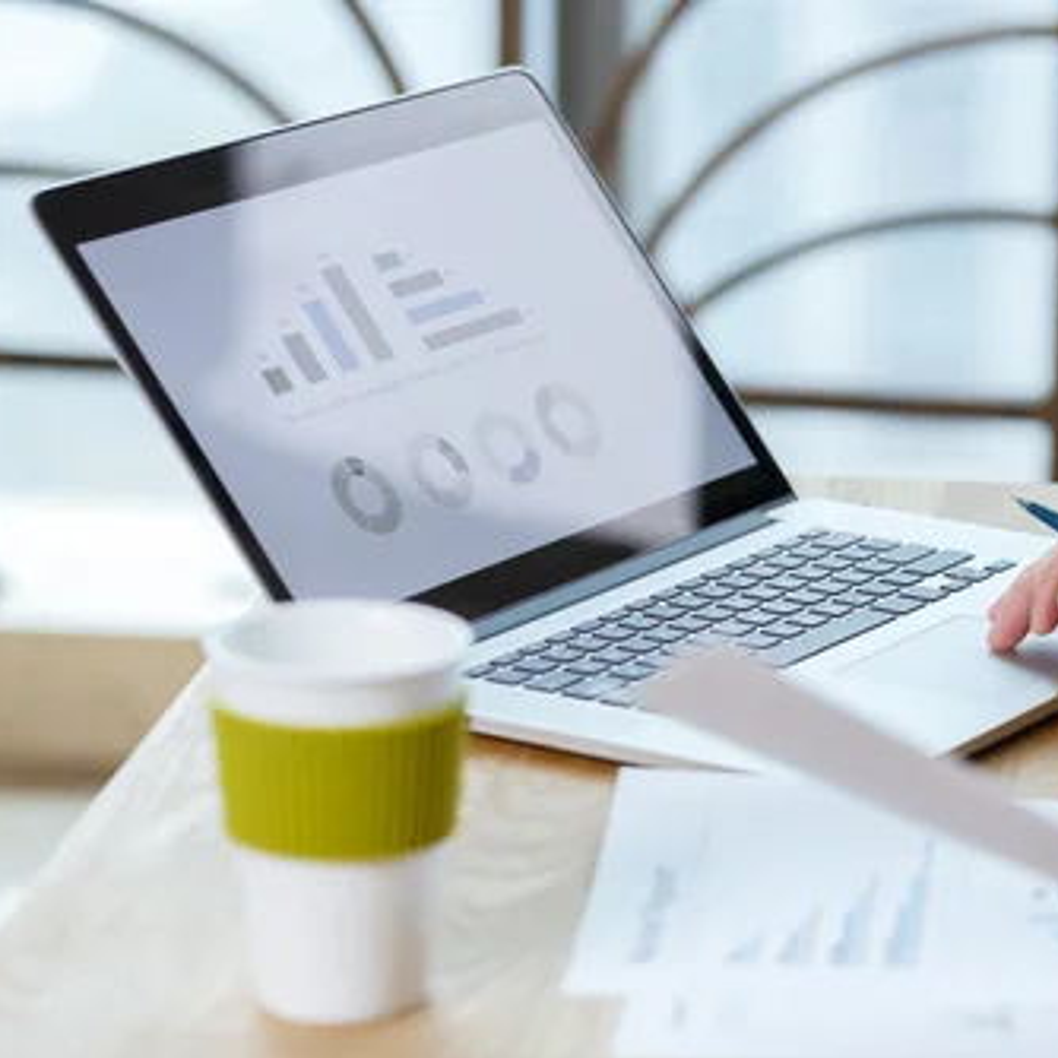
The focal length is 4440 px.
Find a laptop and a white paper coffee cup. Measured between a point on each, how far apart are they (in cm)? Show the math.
Laptop: pixel (521, 432), depth ≈ 192.4 cm
White paper coffee cup: pixel (340, 796), depth ≈ 145.3 cm
Difference across the image ≈ 14.1 cm
Depth difference = 192.4 - 145.3 = 47.1 cm
Straight-line distance = sqrt(difference across the image^2 + depth difference^2) = sqrt(14.1^2 + 47.1^2) = 49.2 cm
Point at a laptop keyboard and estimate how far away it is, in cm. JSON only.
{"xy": [749, 612], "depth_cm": 187.8}
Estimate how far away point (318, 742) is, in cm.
144.5
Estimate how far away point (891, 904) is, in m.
1.57
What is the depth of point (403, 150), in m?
1.93
